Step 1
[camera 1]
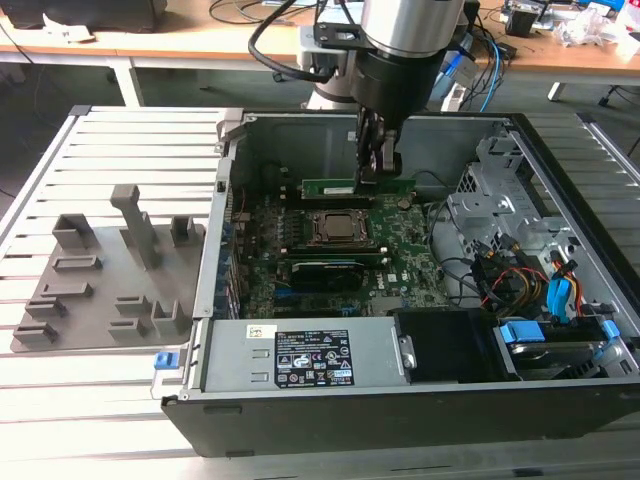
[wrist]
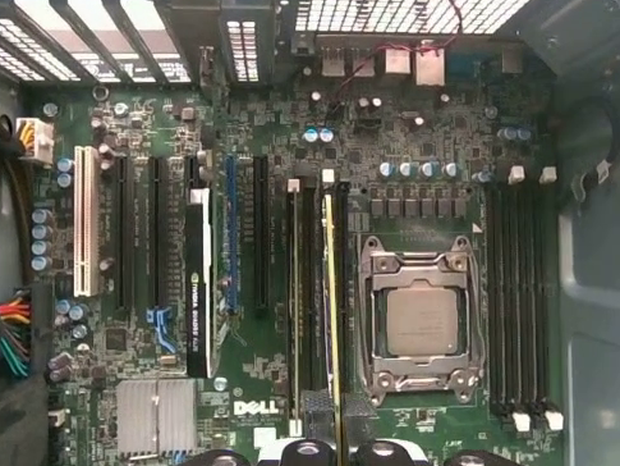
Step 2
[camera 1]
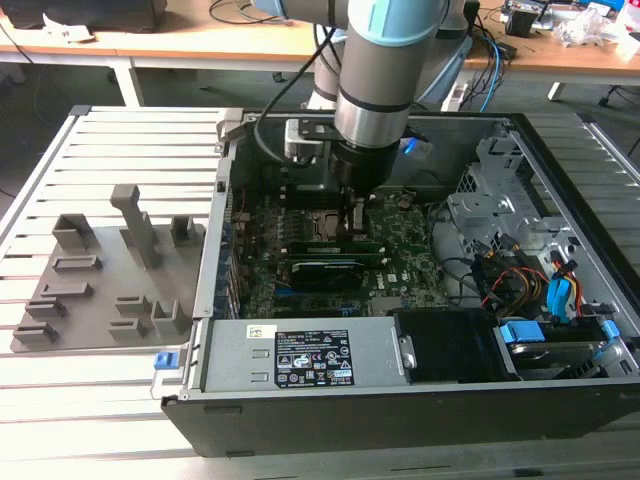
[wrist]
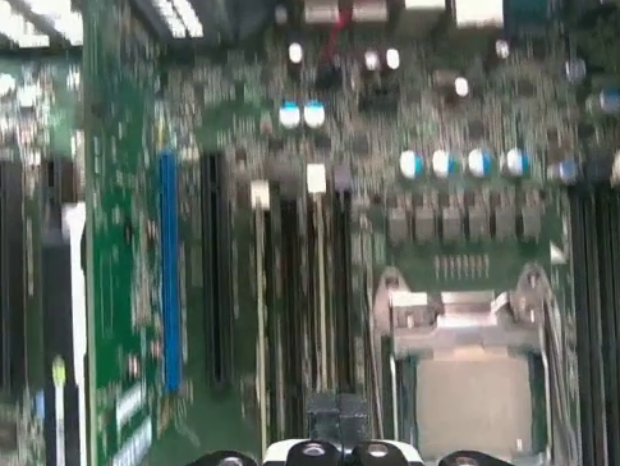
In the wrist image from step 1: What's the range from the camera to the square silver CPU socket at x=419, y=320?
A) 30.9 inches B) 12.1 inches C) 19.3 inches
B
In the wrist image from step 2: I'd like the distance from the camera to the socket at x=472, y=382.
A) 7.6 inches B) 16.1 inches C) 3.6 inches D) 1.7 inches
A
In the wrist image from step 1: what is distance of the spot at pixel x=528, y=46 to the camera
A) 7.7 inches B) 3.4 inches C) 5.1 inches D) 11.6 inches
D
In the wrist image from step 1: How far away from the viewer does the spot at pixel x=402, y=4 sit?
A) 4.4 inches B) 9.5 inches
B
